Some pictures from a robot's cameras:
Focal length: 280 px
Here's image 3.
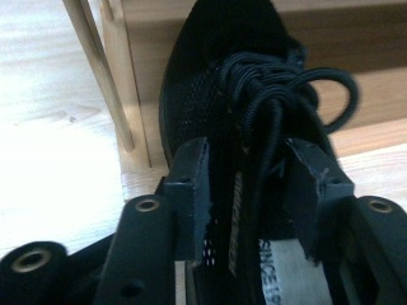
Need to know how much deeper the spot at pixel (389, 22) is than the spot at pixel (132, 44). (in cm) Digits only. 4.9
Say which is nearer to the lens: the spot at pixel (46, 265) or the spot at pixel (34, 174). spot at pixel (46, 265)
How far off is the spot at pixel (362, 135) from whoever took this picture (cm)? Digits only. 22.9
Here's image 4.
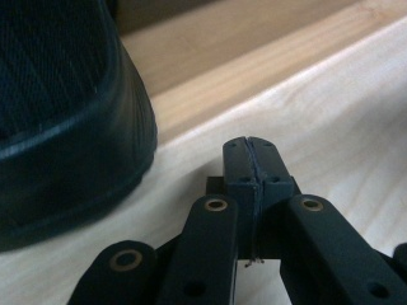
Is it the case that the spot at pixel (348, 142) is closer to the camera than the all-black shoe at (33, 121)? no
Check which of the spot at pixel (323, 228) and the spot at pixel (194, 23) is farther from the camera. spot at pixel (194, 23)
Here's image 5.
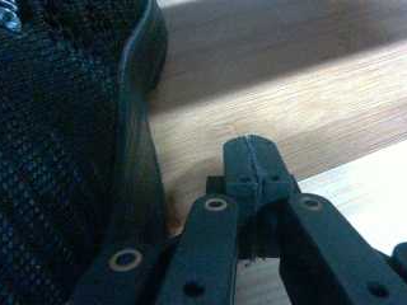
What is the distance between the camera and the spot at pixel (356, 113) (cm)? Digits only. 13.0
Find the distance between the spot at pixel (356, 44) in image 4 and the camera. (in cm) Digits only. 16.5
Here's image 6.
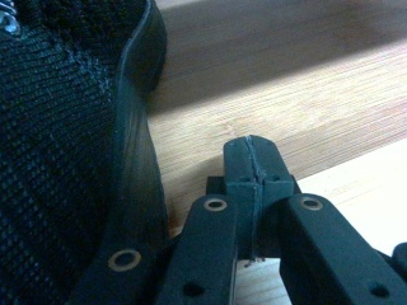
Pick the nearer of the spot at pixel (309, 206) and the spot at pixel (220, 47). spot at pixel (309, 206)
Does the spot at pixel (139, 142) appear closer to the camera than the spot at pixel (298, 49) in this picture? yes
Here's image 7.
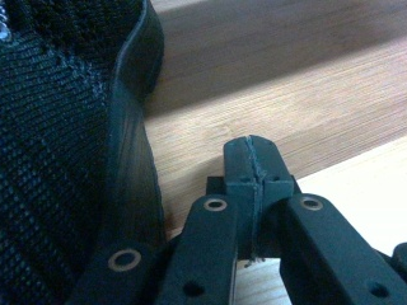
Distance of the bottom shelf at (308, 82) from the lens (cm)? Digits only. 14.5
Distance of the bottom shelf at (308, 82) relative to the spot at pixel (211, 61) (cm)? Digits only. 5.6
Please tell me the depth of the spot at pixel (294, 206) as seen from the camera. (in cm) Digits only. 6.9
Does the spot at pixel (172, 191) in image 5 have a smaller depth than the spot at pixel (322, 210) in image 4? no
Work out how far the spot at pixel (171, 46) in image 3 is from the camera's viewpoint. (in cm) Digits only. 25.9
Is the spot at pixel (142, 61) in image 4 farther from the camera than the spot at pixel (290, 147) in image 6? yes
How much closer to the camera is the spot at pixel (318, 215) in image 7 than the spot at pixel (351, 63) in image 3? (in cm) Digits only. 20.6
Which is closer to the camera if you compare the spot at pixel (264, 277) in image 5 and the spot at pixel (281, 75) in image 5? spot at pixel (264, 277) in image 5
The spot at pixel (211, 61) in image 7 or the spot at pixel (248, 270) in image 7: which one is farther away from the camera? spot at pixel (211, 61) in image 7
